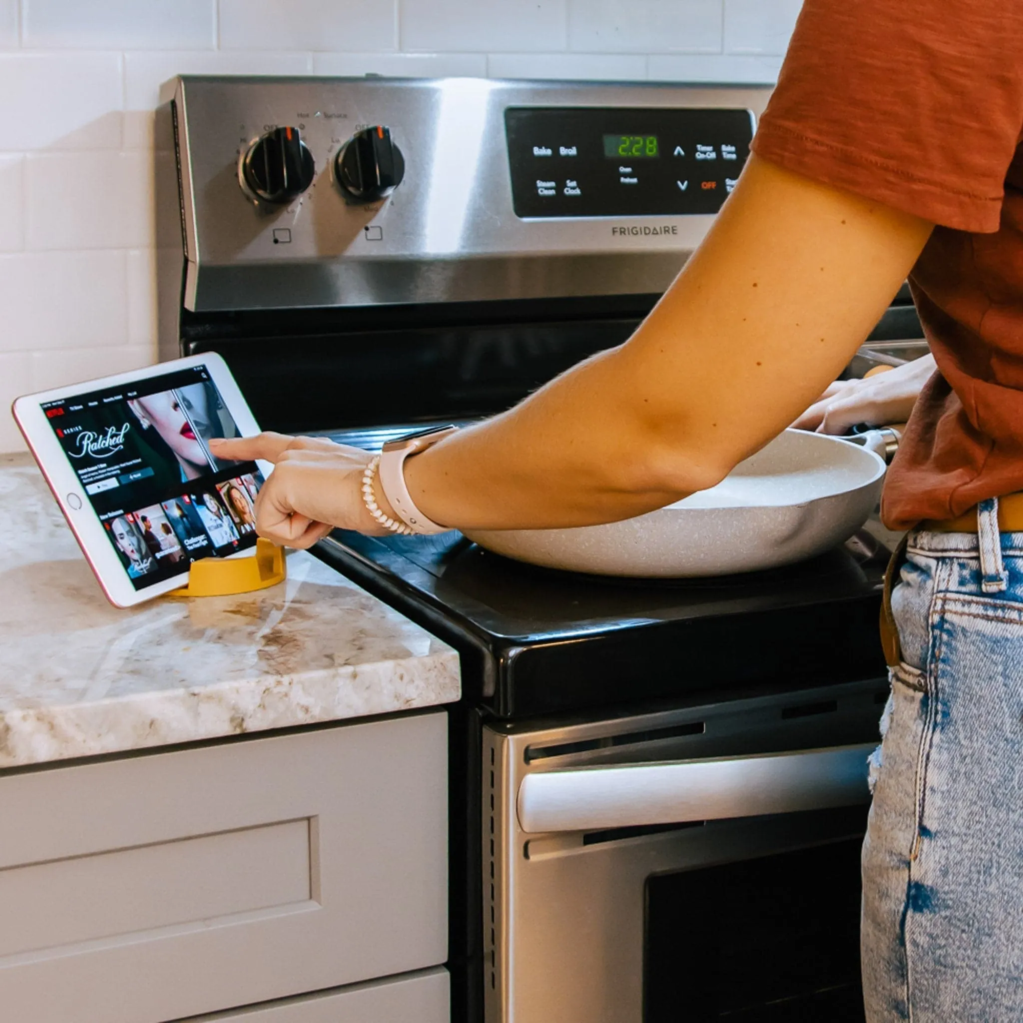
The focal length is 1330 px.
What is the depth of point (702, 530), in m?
0.906
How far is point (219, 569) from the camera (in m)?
0.944
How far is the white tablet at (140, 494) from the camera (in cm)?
97.2
